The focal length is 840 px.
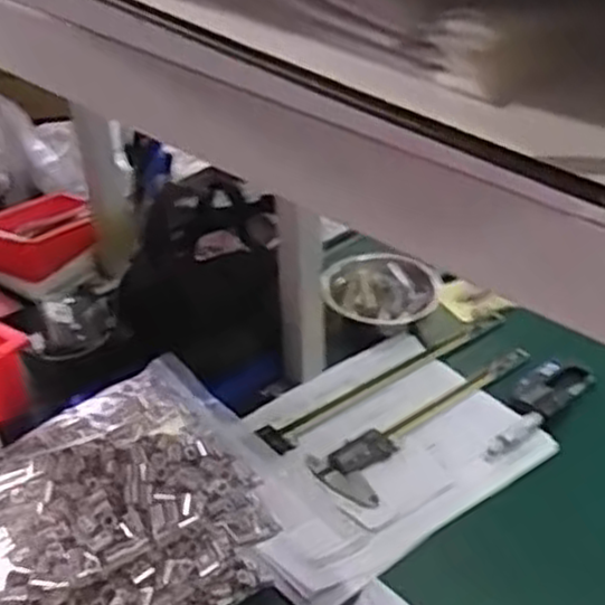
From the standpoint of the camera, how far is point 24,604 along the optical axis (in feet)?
1.685

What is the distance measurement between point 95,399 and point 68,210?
0.530m

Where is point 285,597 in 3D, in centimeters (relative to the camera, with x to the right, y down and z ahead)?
(-1.3, 23.1, 64.3)

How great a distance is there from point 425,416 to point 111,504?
358 millimetres

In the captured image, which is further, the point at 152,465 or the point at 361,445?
the point at 361,445

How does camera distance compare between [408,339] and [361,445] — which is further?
[408,339]

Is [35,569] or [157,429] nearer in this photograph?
[35,569]

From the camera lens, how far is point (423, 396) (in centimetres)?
83.9

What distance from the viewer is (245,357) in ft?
2.692

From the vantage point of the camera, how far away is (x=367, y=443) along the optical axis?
773 millimetres

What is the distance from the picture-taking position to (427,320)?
0.944 meters

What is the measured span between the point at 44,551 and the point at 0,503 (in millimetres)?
52

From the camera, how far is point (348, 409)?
32.64 inches

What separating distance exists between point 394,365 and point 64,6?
0.604m

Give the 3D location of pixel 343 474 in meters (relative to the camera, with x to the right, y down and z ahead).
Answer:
(0.038, 0.156, 0.749)

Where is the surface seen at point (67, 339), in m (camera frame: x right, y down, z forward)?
(-0.220, 0.037, 0.821)

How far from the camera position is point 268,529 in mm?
596

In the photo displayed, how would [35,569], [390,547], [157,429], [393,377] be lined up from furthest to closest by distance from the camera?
1. [393,377]
2. [390,547]
3. [157,429]
4. [35,569]

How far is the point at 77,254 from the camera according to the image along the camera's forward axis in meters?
1.068

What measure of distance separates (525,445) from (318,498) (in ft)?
0.674

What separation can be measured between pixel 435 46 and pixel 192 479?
1.420ft

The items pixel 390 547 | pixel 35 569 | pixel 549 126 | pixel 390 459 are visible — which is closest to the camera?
pixel 549 126

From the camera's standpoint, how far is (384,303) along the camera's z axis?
0.922 m
